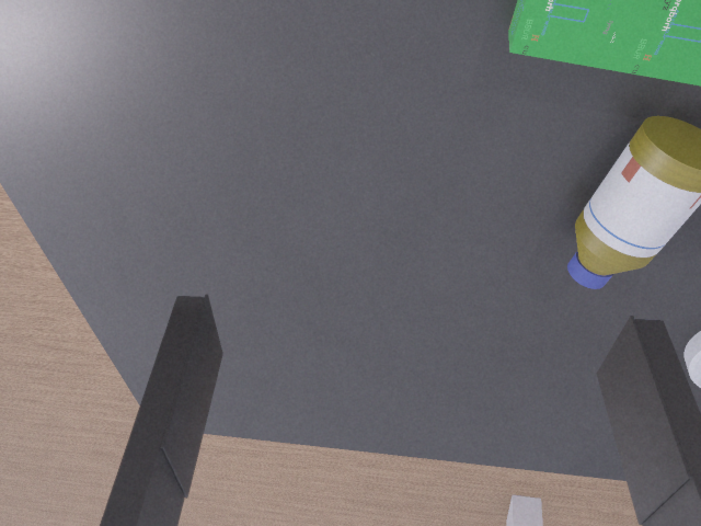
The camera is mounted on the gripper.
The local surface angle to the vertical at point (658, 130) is 0 deg.
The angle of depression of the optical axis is 45 deg.
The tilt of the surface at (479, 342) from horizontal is 0 deg.
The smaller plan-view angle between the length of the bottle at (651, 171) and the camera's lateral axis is 77 deg.
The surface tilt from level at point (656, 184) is 29 deg.
